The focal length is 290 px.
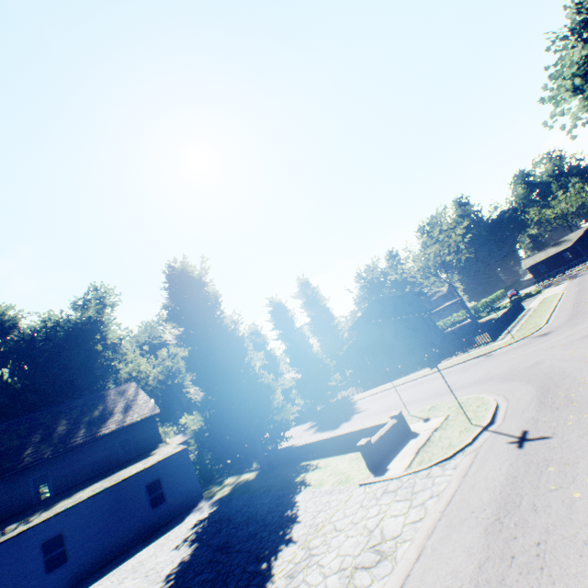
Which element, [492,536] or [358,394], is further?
[358,394]

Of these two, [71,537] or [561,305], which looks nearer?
[71,537]

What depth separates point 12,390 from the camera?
26.3 m

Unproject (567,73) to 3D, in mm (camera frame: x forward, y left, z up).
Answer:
(15523, -14432, 11618)

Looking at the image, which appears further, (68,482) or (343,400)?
(343,400)

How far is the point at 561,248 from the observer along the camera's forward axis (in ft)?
216

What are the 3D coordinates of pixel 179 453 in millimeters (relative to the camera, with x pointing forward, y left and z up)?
(20234, 7872, -10971)

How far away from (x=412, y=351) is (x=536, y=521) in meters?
30.5

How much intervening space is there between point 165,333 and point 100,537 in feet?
152

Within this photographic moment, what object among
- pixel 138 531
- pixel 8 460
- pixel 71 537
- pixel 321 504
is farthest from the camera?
pixel 8 460

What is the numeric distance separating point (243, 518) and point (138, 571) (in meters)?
4.85

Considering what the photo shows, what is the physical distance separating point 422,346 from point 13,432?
37.7 metres

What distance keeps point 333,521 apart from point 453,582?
14.3 ft

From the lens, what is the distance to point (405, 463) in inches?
372

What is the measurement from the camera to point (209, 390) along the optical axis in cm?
1923

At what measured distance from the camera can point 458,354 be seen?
24922 millimetres

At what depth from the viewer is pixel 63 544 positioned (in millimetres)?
15492

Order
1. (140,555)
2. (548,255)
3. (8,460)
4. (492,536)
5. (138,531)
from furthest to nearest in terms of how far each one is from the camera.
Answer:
(548,255), (8,460), (138,531), (140,555), (492,536)

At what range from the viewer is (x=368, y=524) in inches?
285

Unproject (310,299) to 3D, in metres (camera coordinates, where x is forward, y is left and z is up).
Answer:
(66.69, -3.86, -1.35)

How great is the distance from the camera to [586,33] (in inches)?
630

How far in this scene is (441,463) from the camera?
27.8 feet

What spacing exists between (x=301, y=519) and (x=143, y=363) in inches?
1094
